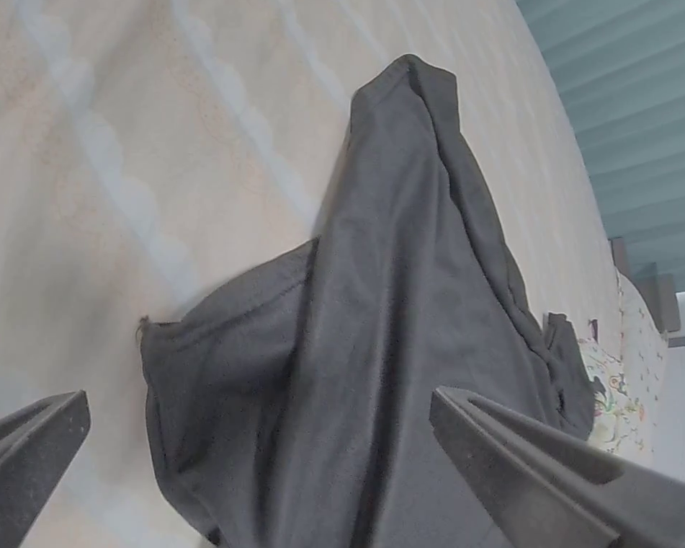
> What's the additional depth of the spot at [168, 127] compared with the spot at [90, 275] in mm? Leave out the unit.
26
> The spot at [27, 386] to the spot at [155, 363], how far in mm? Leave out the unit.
45
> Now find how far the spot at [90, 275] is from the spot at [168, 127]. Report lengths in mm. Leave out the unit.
71
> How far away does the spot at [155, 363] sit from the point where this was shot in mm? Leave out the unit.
121
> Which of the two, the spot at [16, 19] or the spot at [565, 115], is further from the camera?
spot at [565, 115]
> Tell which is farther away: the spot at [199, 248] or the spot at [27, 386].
spot at [199, 248]
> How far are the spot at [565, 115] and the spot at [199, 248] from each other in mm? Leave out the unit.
1291
